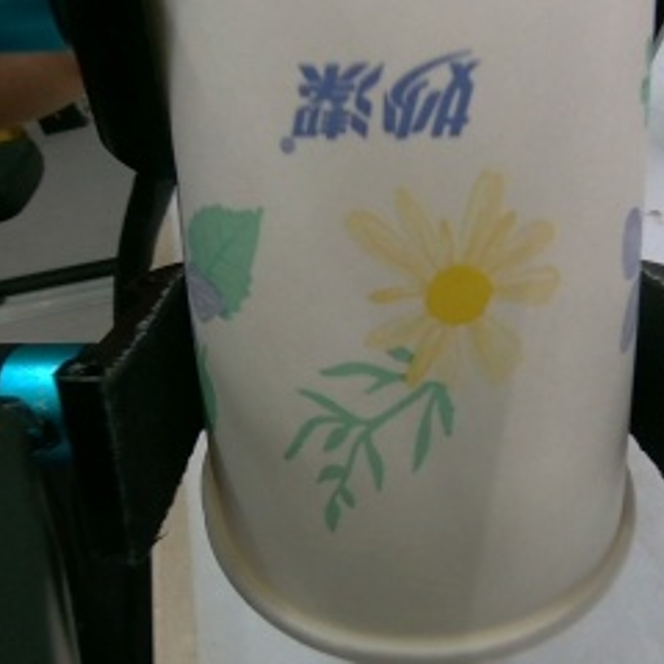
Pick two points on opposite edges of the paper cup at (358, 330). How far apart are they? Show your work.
Real span ≈ 6.2 cm
Edges: (195, 330), (634, 330)
Span in the image = 634 − 195 = 439 px
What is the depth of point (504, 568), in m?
0.08
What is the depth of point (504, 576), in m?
0.08
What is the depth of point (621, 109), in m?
0.07
